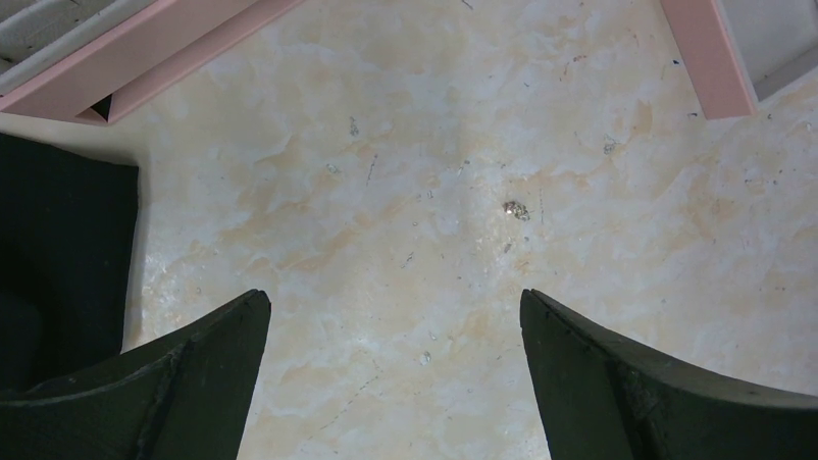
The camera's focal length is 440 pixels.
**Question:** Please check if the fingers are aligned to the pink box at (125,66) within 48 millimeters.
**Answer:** no

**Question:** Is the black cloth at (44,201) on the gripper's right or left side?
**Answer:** left

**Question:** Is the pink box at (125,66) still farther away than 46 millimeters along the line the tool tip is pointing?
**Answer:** yes

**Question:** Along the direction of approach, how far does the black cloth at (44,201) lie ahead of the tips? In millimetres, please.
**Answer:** 79 millimeters

